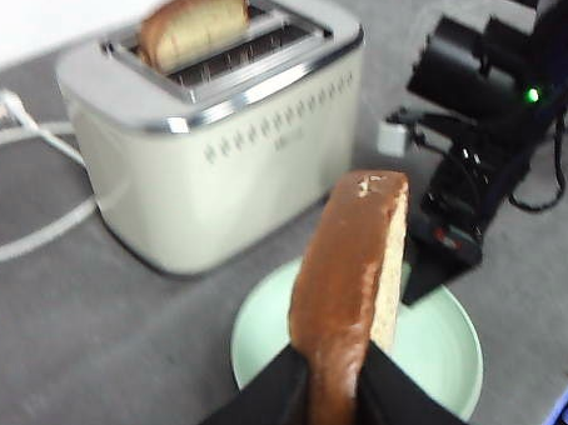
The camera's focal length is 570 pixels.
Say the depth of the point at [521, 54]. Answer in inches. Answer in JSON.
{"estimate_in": 16.3}
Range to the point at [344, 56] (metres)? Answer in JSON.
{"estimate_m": 0.481}
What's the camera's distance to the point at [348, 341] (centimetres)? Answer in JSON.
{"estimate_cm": 10.4}
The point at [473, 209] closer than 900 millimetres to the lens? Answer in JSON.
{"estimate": true}
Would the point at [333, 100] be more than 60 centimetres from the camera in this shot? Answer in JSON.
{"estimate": false}
